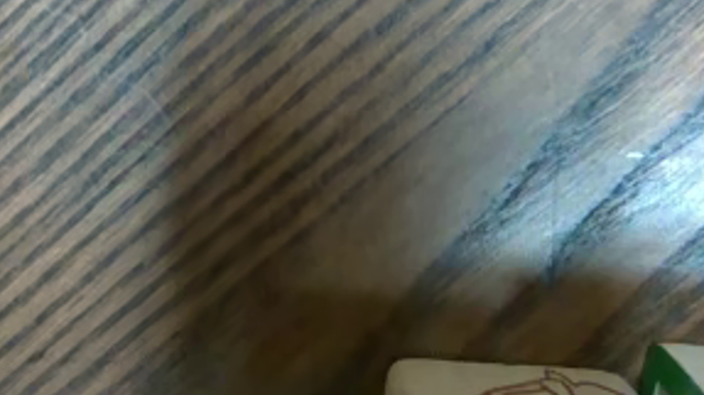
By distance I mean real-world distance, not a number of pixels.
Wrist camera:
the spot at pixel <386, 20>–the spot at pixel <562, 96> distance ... 2.2cm
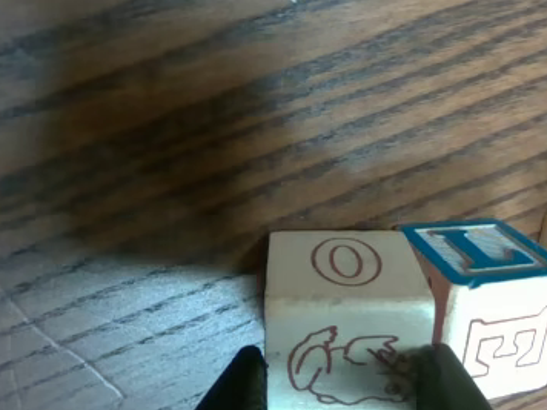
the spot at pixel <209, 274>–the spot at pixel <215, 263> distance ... 0.3cm
